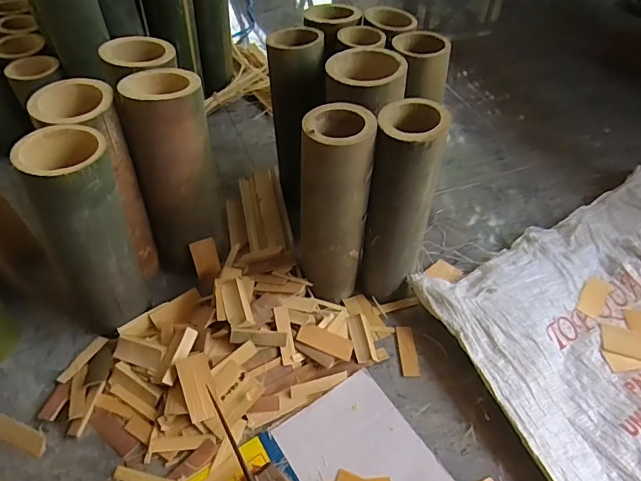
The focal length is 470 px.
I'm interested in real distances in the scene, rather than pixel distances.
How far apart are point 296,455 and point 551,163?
73.2cm

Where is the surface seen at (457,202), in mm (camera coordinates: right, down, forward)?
(250, -70, 851)

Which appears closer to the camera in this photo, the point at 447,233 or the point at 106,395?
the point at 106,395

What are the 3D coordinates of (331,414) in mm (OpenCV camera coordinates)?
(13, 208, 558)

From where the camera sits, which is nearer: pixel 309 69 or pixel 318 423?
pixel 318 423

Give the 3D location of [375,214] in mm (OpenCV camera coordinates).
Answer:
(67, -32, 568)

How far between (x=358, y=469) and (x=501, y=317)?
0.282 meters

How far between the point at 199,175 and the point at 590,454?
0.573 metres

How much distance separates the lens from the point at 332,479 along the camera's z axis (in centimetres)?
51.4

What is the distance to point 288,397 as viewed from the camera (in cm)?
56.7

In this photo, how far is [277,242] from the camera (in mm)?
711

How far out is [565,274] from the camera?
0.708 metres

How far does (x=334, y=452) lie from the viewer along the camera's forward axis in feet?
1.742

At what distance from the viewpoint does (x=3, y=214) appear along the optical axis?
63.8cm

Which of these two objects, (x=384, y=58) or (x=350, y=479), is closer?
(x=350, y=479)

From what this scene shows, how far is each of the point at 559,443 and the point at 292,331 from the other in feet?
1.106

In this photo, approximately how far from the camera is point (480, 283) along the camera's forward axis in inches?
26.85

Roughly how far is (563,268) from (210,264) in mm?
533

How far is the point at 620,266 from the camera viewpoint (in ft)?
2.376

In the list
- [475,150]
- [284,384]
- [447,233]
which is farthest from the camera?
[475,150]

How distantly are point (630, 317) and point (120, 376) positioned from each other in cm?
69.8

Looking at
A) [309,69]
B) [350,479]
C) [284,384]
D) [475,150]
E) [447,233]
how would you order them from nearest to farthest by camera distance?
[350,479] < [284,384] < [309,69] < [447,233] < [475,150]

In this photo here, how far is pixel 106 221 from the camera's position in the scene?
502 mm
